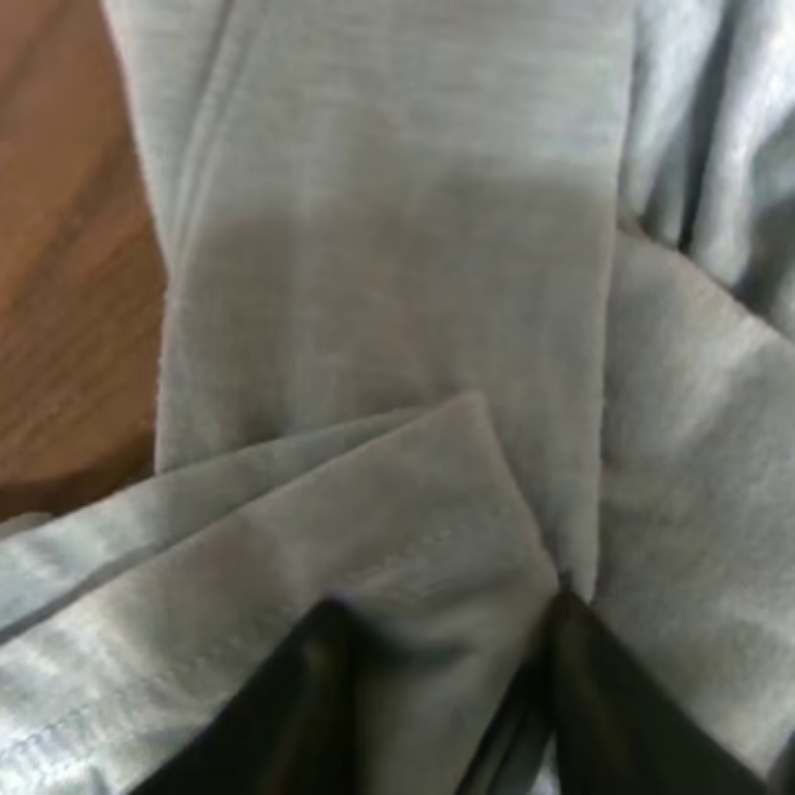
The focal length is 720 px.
The separation between the fingertips and the fabric @ <555, 363> measures 0.043 m.
